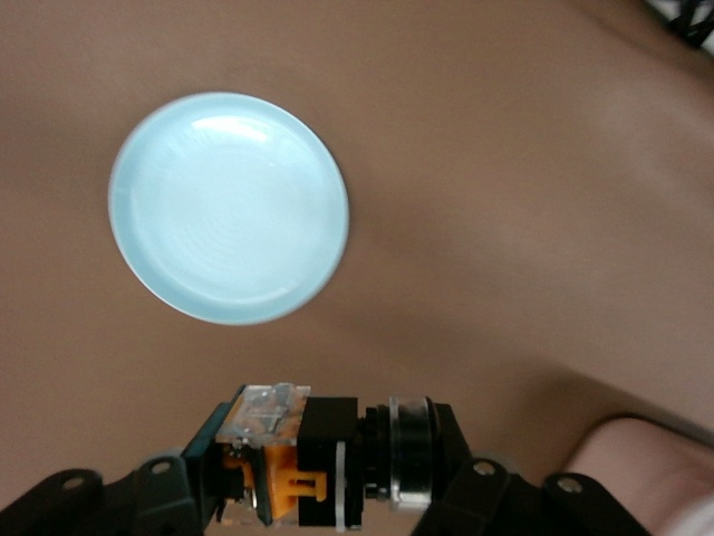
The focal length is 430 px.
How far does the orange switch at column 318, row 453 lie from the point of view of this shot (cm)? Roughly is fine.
approx. 12 cm
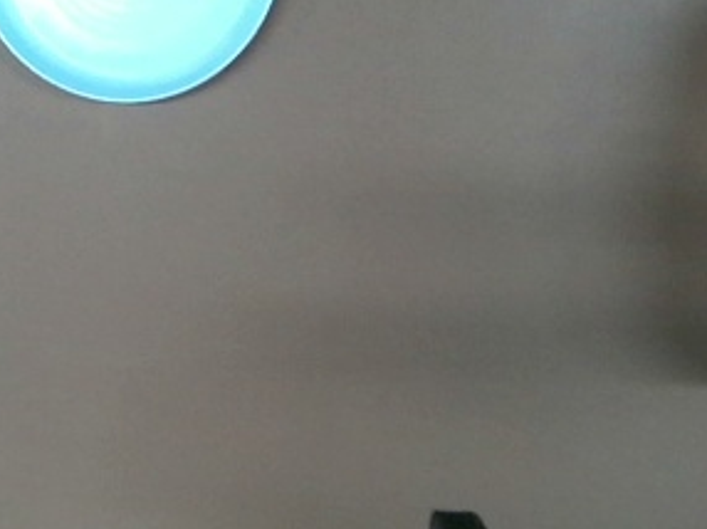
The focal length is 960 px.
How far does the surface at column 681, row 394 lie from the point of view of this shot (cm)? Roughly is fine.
approx. 66 cm
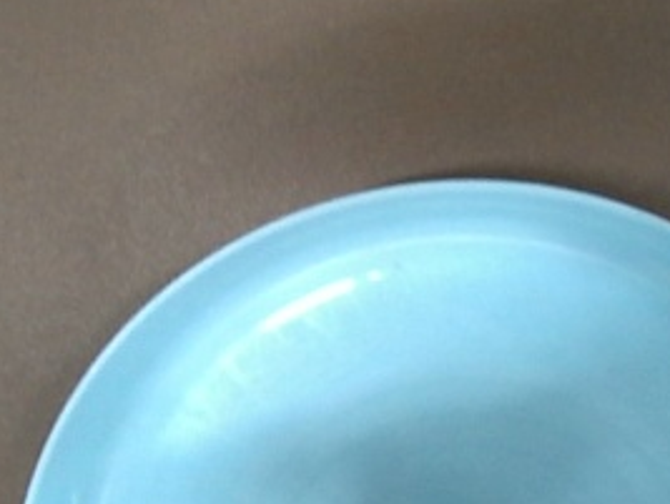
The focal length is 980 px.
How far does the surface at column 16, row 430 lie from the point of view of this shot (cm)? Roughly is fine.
approx. 21 cm
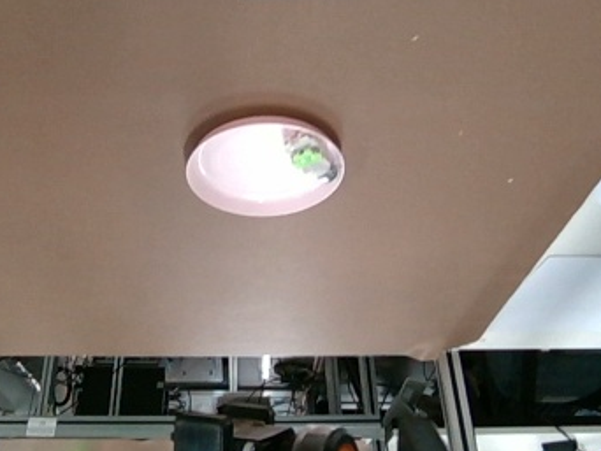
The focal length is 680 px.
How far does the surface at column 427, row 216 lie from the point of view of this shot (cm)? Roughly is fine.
approx. 93 cm
